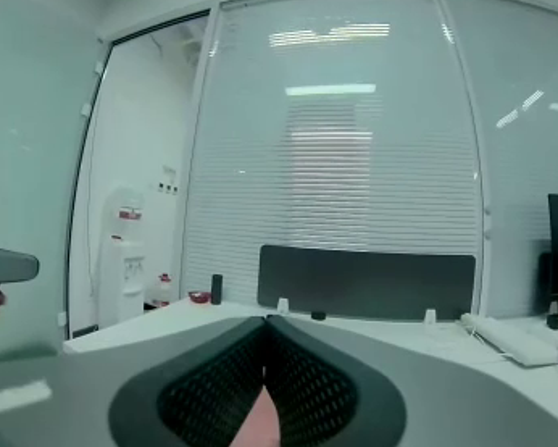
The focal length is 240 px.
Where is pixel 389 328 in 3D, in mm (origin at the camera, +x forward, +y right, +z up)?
(770, 373, -358)

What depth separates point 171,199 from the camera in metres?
2.681

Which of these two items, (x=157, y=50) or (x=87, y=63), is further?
(x=157, y=50)

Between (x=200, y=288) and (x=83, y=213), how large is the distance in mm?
1402

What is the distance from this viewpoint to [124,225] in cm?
188.3

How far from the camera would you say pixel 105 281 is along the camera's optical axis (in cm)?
179.0

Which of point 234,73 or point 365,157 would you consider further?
point 234,73

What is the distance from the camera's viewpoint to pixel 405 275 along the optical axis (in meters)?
0.814

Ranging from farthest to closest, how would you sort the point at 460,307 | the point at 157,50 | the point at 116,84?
the point at 157,50
the point at 116,84
the point at 460,307

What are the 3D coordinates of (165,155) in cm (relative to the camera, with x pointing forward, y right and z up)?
(247.8, -126.5, 74.2)

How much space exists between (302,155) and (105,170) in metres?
1.793

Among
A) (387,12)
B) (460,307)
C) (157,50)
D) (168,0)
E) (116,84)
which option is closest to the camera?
(460,307)

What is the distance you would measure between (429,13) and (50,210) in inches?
93.80

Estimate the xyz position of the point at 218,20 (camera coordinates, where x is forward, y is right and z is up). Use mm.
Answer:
(1079, -332, 1139)

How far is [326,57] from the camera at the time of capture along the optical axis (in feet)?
3.084

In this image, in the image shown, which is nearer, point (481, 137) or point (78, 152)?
point (481, 137)

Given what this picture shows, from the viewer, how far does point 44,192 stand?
3.636 feet

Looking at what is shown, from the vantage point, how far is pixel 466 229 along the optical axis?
2.620 ft

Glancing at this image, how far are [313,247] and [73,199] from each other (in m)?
1.551

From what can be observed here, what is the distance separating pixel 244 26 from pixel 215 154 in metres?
0.735

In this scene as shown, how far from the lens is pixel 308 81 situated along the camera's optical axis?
0.953 meters

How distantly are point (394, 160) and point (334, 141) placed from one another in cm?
24.3

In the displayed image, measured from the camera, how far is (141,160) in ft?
7.065
